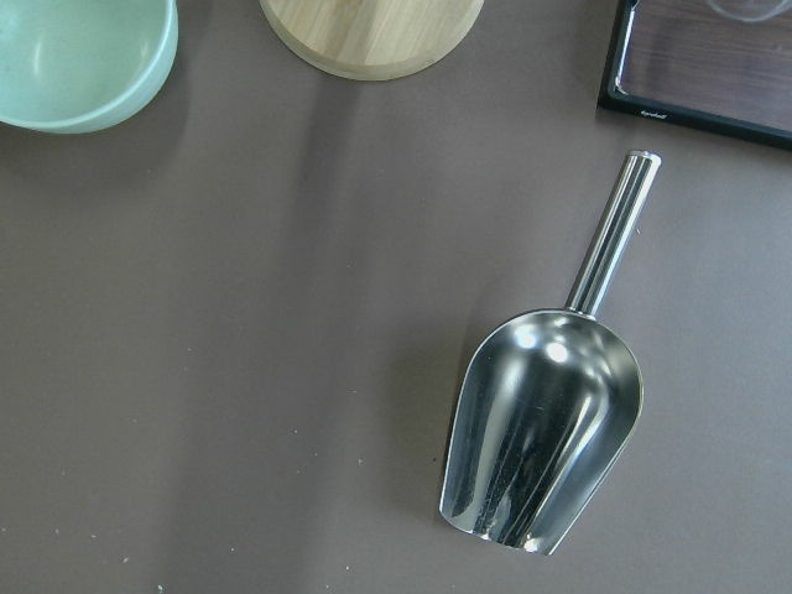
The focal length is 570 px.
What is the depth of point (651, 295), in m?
0.358
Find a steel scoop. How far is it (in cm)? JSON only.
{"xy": [548, 407], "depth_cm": 33.2}
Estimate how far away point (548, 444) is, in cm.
33.1
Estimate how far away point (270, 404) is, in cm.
35.3
